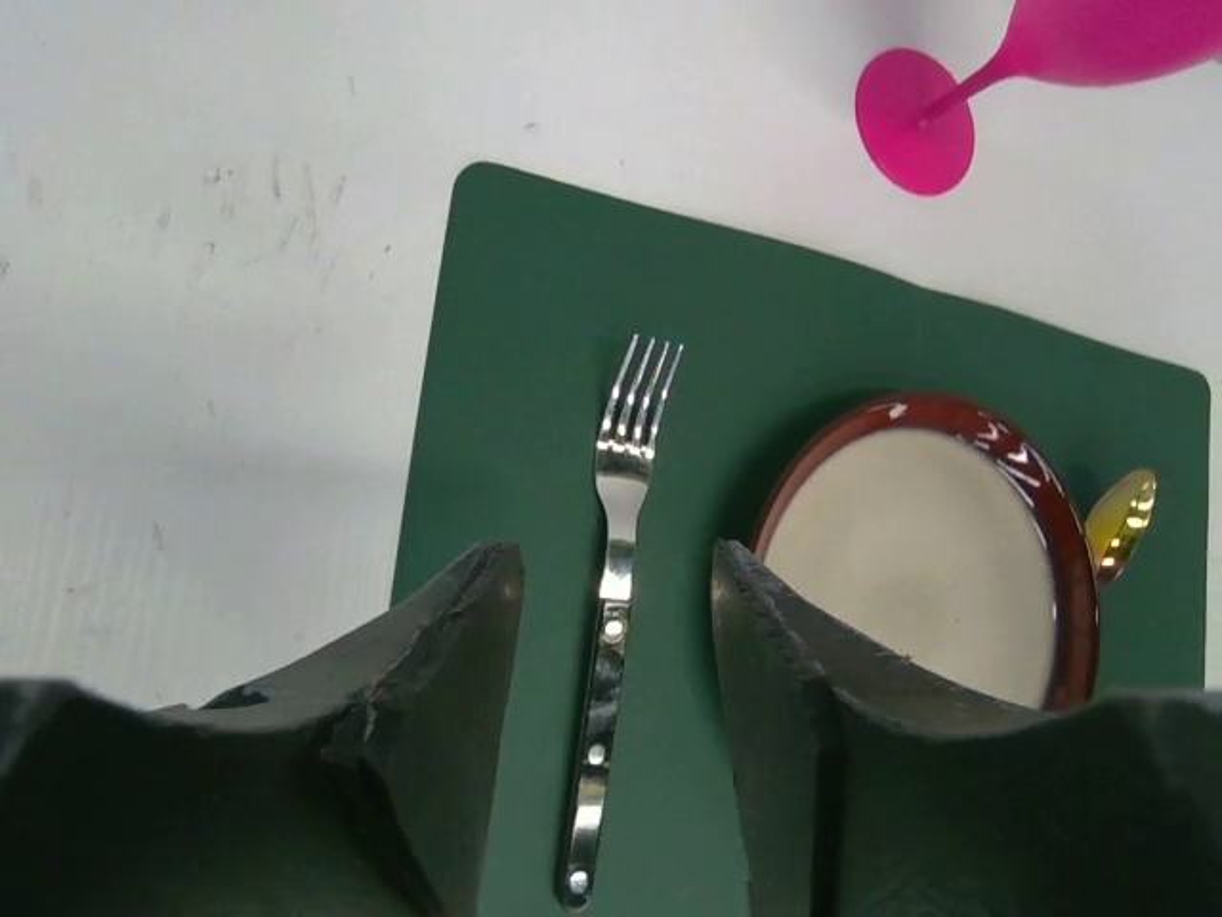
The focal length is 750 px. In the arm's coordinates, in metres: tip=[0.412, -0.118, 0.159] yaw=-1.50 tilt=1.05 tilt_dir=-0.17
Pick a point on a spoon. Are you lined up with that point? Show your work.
Spoon: at (1117, 520)
Where the gripper would land if lowered straight down: (471, 558)
Error right in the picture ≈ 0.311 m
Error up in the picture ≈ 0.021 m
Picture right, in the arm's axes = (cos(yaw), sin(yaw)) = (cos(-1.50), sin(-1.50)) = (0.071, -0.997)
Picture up, in the arm's axes = (-sin(yaw), cos(yaw)) = (0.997, 0.071)
Move = error right × picture right + error up × picture up = 0.311 × (0.071, -0.997) + 0.021 × (0.997, 0.071) = (0.043, -0.309) m
New position = tip + move = (0.412, -0.118) + (0.043, -0.309) = (0.455, -0.427) m
Distance to move = √(0.043² + (-0.309)²) = 0.312 m
Lined up (within 0.02 m)? 0.312 ≥ 0.02, so no
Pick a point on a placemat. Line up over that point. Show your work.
Placemat: at (554, 268)
Where the gripper would land if lowered straight down: (471, 558)
Error right in the picture ≈ 0.028 m
Error up in the picture ≈ 0.113 m
Picture right, in the arm's axes = (cos(yaw), sin(yaw)) = (cos(-1.50), sin(-1.50)) = (0.071, -0.997)
Picture up, in the arm's axes = (-sin(yaw), cos(yaw)) = (0.997, 0.071)
Move = error right × picture right + error up × picture up = 0.028 × (0.071, -0.997) + 0.113 × (0.997, 0.071) = (0.115, -0.020) m
New position = tip + move = (0.412, -0.118) + (0.115, -0.020) = (0.527, -0.138) m
Distance to move = √(0.115² + (-0.020)²) = 0.117 m
Already lined up (within 0.02 m)? 0.117 ≥ 0.02, so no
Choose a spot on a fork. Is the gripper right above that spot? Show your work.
Fork: at (625, 447)
Where the gripper would land if lowered straight down: (471, 558)
Error right in the picture ≈ 0.058 m
Error up in the picture ≈ 0.044 m
Picture right, in the arm's axes = (cos(yaw), sin(yaw)) = (cos(-1.50), sin(-1.50)) = (0.071, -0.997)
Picture up, in the arm's axes = (-sin(yaw), cos(yaw)) = (0.997, 0.071)
Move = error right × picture right + error up × picture up = 0.058 × (0.071, -0.997) + 0.044 × (0.997, 0.071) = (0.048, -0.055) m
New position = tip + move = (0.412, -0.118) + (0.048, -0.055) = (0.460, -0.173) m
Distance to move = √(0.048² + (-0.055)²) = 0.073 m
Lined up (within 0.02 m)? 0.073 ≥ 0.02, so no
